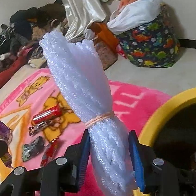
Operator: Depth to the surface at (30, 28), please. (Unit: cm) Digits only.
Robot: 146
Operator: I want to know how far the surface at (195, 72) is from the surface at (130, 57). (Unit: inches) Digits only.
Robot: 23
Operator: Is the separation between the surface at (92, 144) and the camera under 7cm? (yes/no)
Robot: No
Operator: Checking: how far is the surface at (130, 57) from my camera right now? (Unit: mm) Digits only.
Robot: 1246
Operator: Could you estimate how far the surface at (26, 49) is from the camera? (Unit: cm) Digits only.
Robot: 154
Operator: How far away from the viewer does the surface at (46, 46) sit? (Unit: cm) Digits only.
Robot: 10
